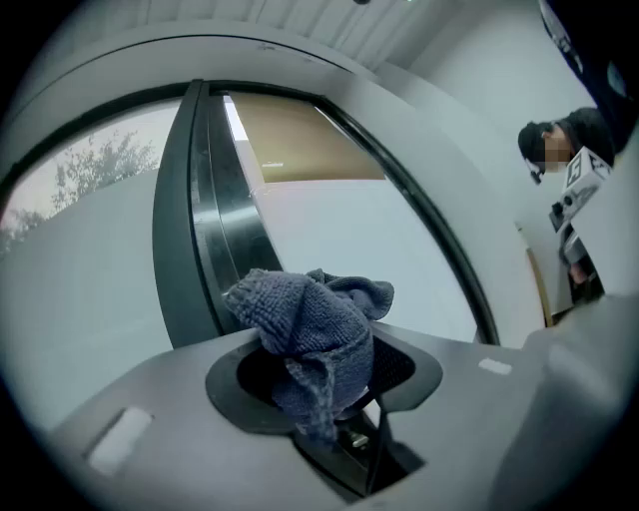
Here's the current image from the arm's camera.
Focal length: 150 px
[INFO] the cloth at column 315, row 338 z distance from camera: 7.5 centimeters
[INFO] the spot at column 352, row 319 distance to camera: 7.9 centimeters
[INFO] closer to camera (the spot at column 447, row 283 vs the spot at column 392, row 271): the spot at column 392, row 271
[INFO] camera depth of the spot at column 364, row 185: 51.9 centimeters
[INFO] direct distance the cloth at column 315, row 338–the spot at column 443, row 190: 85.4 centimeters
